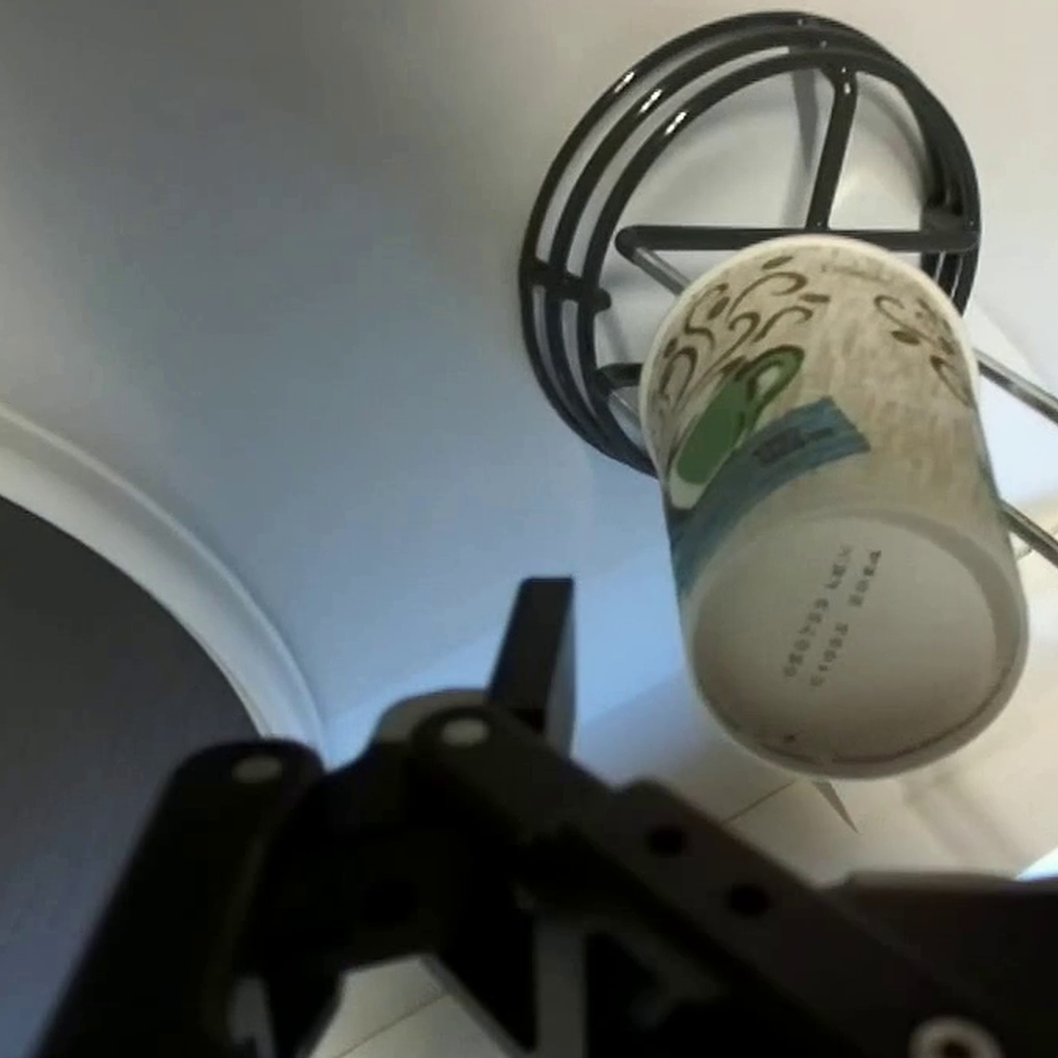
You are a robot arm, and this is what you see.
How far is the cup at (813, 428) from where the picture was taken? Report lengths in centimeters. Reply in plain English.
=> About 20.9 centimetres.
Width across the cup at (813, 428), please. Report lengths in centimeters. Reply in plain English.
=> Best guess: 6.0 centimetres.
